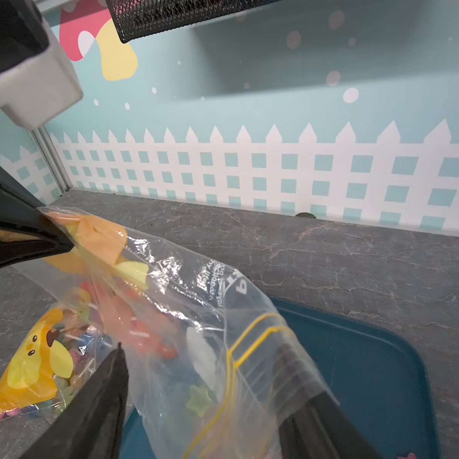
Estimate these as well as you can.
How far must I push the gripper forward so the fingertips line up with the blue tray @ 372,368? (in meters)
0.13m or so.
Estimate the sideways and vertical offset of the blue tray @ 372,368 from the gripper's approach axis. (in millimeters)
You'd move 192mm to the right and 174mm down.
